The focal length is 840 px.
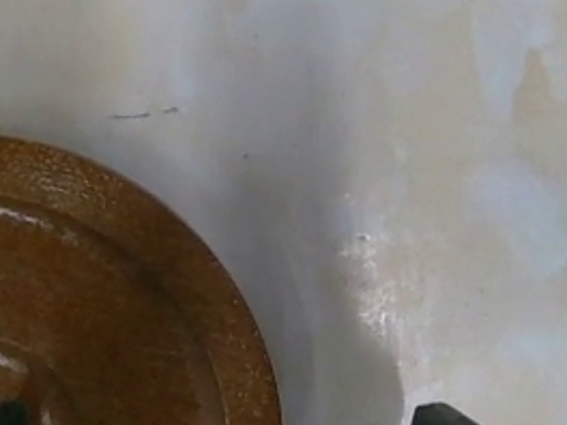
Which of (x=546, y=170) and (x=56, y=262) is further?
(x=546, y=170)

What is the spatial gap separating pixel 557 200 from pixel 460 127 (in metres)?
0.024

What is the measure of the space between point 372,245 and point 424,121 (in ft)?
0.081

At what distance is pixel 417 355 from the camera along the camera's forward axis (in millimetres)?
161

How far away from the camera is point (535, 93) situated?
162 mm

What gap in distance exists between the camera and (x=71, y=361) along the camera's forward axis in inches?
5.67

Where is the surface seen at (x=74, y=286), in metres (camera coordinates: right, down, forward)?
(-0.036, 0.013, 0.144)

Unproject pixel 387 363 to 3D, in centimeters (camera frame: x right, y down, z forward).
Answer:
(2.0, 2.9, 16.0)

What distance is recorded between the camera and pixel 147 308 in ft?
0.476

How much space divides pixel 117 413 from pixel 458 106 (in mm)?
84

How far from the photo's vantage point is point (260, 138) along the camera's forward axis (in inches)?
6.11

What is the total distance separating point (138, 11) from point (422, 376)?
0.085 m

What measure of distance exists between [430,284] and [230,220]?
4.0 centimetres

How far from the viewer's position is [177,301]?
14.5 cm

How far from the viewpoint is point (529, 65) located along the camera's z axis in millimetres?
162

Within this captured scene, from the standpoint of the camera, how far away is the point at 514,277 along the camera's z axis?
16.3 centimetres

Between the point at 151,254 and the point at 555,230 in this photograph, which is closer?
the point at 151,254

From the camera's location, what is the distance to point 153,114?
15.2 cm

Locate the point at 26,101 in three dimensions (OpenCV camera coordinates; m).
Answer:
(-0.045, -0.019, 0.149)

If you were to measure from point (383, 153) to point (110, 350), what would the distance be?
61 mm
